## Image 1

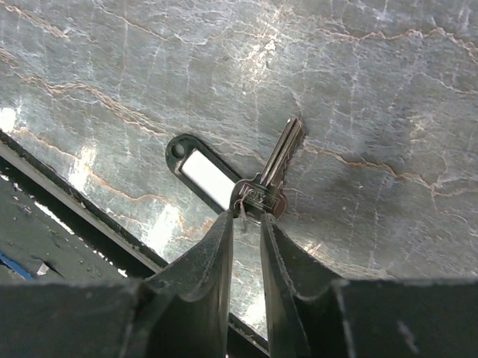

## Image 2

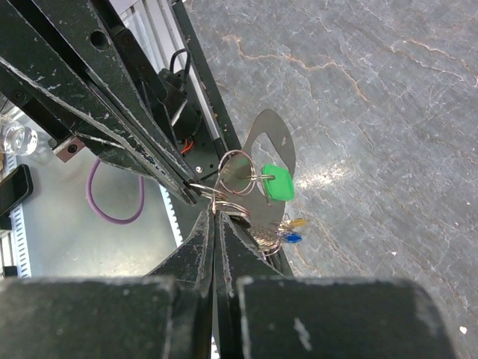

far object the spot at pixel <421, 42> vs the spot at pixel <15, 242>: The spot at pixel <15, 242>.
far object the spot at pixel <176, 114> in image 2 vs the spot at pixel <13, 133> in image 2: The spot at pixel <13, 133> in image 2.
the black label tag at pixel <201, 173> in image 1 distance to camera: 6.2 inches.
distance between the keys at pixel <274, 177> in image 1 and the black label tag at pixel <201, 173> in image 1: 1.4 inches.
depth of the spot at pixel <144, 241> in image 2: 20.7 inches.
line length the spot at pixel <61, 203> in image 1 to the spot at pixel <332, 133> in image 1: 6.4 inches.
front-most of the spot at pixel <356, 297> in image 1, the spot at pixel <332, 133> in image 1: The spot at pixel <356, 297> in image 1.
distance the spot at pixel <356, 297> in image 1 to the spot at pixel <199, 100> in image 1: 5.0 inches.
